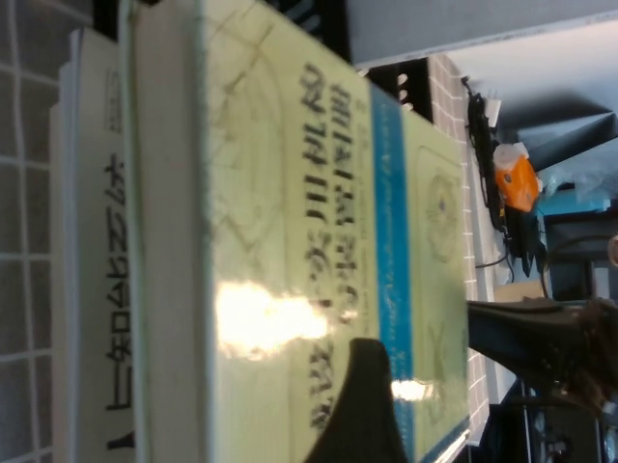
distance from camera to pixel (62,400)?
About 9.4 in.

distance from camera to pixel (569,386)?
About 14.1 in.

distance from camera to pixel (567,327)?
About 14.5 in.

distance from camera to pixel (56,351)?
About 9.6 in.

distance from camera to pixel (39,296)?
About 9.9 in.

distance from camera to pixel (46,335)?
About 9.9 in.

